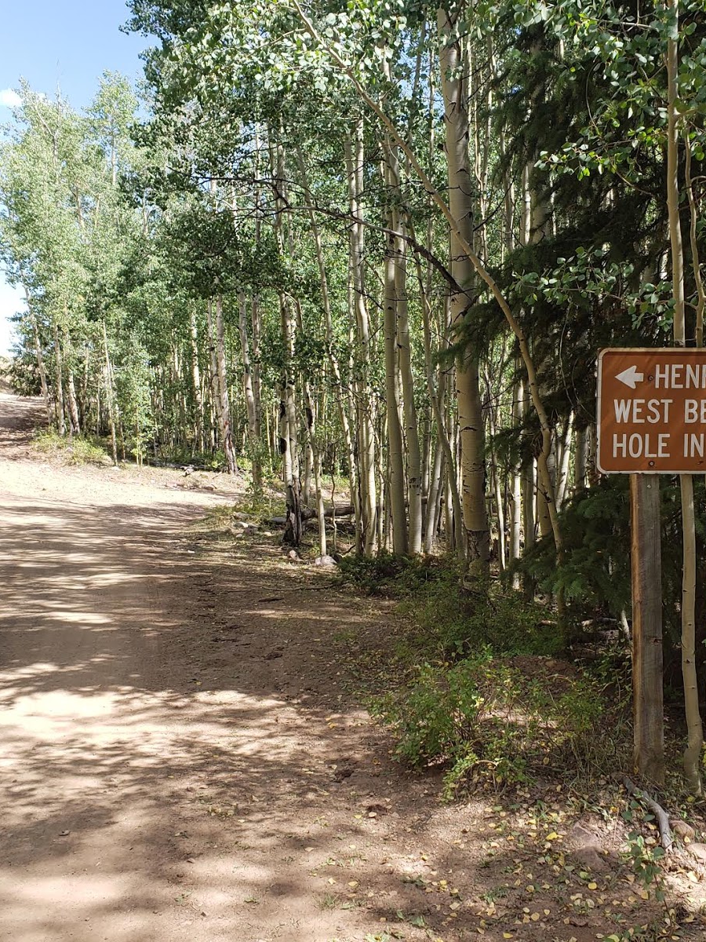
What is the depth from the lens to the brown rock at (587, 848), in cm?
403.9
